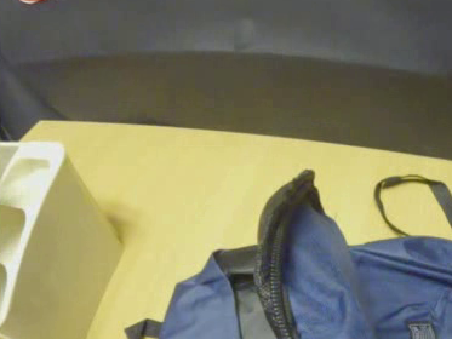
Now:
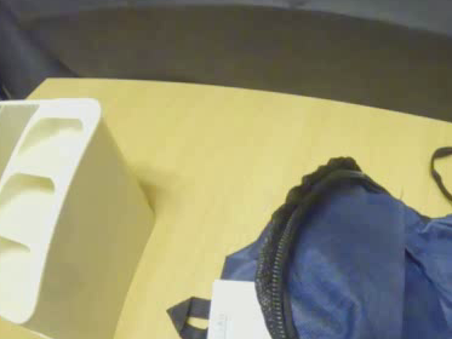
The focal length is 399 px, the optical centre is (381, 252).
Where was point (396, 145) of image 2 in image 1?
[345, 177]
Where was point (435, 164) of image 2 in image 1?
[381, 194]
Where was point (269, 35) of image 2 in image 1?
[224, 78]
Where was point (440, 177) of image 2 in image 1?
[384, 206]
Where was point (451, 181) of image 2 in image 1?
[394, 210]
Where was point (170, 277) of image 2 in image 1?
[131, 300]
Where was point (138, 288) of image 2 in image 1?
[105, 309]
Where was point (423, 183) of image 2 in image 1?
[367, 212]
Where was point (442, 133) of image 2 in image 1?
[392, 164]
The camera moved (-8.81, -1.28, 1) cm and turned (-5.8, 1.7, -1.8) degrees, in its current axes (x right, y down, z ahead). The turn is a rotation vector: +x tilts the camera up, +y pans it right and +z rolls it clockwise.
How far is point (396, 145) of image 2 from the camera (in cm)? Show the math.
Match in image 1: (345, 177)
Lens distortion: too large to triangulate
Depth ≈ 56.4 cm
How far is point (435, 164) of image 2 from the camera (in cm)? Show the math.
Match in image 1: (381, 194)
Lens distortion: too large to triangulate
Depth ≈ 54.8 cm
